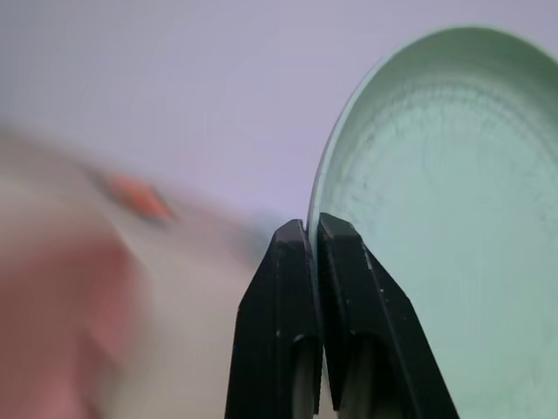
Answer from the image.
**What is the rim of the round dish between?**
The two black gripper fingers

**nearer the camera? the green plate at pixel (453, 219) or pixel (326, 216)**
Pixel (326, 216)

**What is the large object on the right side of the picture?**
It is a pale green, round plate or shallow dish.

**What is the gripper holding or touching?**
A pale green plate

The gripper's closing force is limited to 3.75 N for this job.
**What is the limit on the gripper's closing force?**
3.75 N

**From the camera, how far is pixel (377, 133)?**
Approx. 12.6 cm

